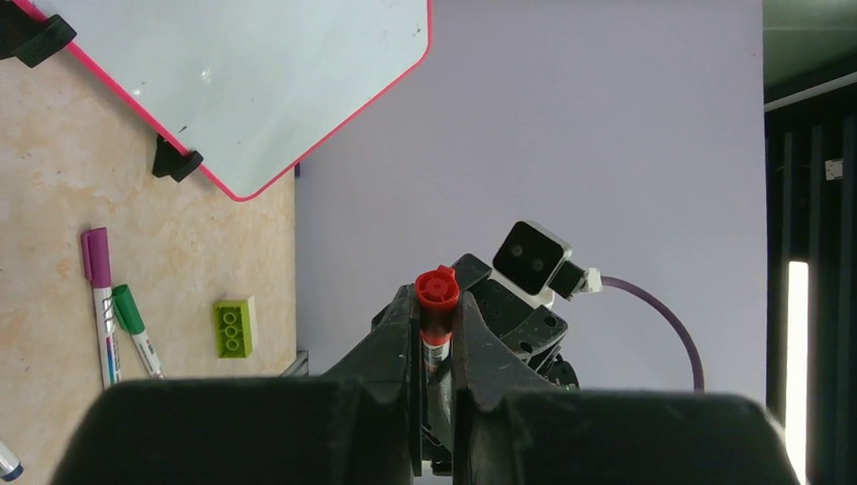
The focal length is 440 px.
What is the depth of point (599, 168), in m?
0.862
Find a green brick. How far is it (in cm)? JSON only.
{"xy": [233, 312], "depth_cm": 48.8}
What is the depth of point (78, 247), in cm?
29.0
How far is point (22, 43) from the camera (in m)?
0.228
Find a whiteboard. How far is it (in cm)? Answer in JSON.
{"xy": [248, 75], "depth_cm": 36.7}
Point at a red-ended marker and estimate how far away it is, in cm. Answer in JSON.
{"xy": [436, 283], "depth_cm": 12.9}
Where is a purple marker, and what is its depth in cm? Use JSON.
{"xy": [93, 237], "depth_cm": 29.4}
